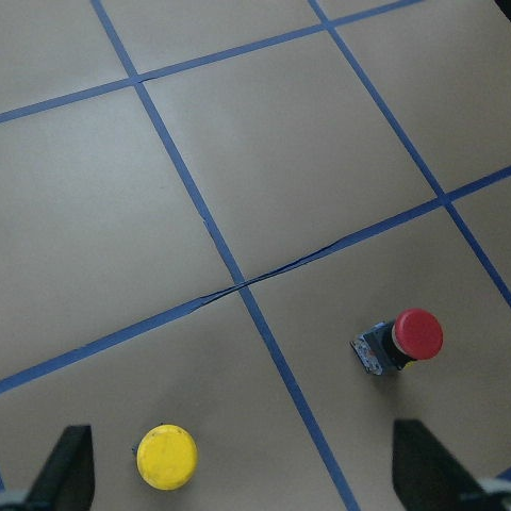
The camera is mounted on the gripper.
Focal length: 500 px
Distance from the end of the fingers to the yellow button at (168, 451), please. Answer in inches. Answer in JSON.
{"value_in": 6.6}
